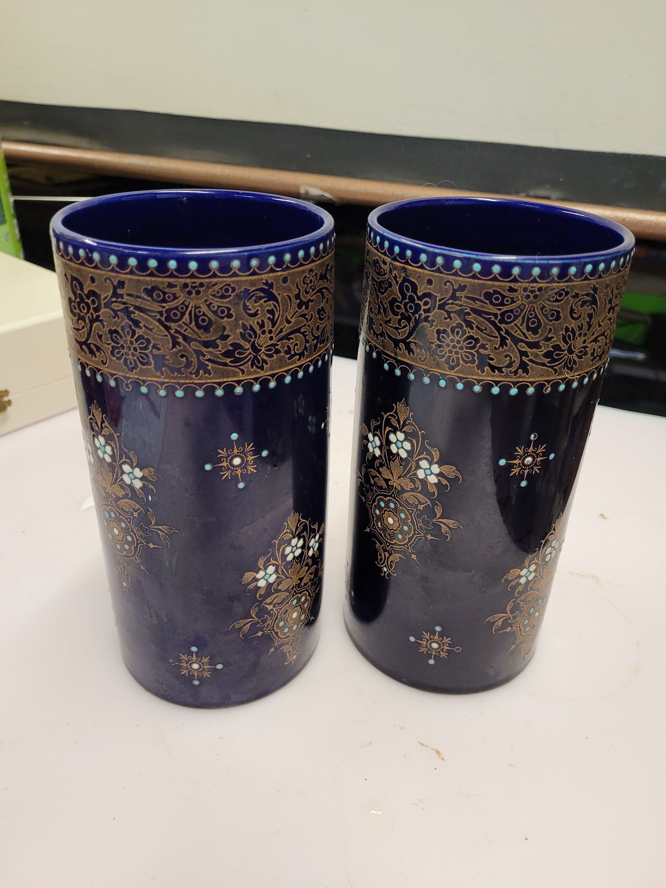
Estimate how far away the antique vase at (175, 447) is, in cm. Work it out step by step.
Opposite edges: (191, 190), (191, 707)
Real span: about 22.9 cm
Apparent span = 707 - 190 = 517 px
Focal length: about 670 px
Distance from the camera = focal length * real span / apparent span = 670 * 22.9 / 517 = 29.7 cm
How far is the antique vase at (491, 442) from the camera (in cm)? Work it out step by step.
Opposite edges: (516, 199), (401, 681)
Real span: about 23.1 cm
Apparent span = sqrt((516 - 401)^2 + (681 - 199)^2) = 496 px
Distance from the camera = focal length * real span / apparent span = 670 * 23.1 / 496 = 31.2 cm
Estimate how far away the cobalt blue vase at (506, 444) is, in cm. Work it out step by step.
Opposite edges: (503, 199), (463, 693)
Real span: about 23.1 cm
Apparent span = sqrt((503 - 463)^2 + (693 - 199)^2) = 496 px
Distance from the camera = focal length * real span / apparent span = 670 * 23.1 / 496 = 31.2 cm
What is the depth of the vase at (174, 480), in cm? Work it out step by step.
Opposite edges: (190, 192), (190, 707)
Real span: about 22.9 cm
Apparent span = 707 - 192 = 515 px
Distance from the camera = focal length * real span / apparent span = 670 * 22.9 / 515 = 29.8 cm
